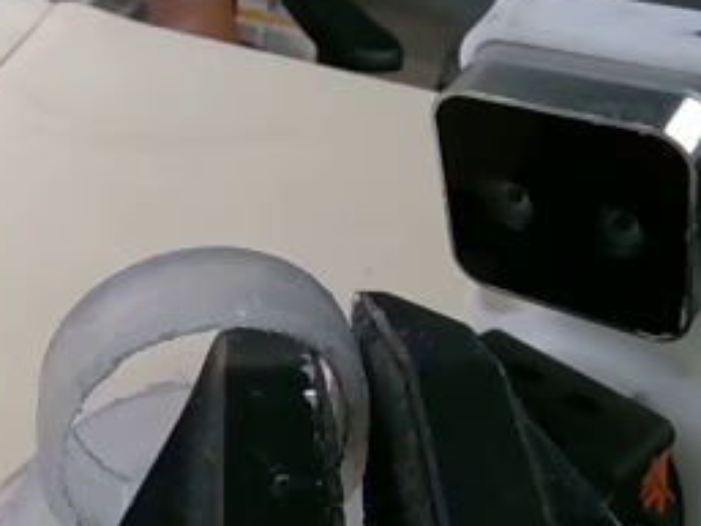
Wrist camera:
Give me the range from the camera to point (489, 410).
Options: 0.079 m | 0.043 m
0.079 m
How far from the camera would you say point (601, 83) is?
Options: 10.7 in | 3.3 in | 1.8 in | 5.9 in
5.9 in
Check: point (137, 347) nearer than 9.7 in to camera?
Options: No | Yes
Yes
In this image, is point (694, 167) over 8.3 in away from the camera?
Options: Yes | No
No
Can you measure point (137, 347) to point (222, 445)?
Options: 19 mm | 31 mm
31 mm
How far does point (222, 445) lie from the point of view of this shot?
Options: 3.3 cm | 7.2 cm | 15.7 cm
7.2 cm
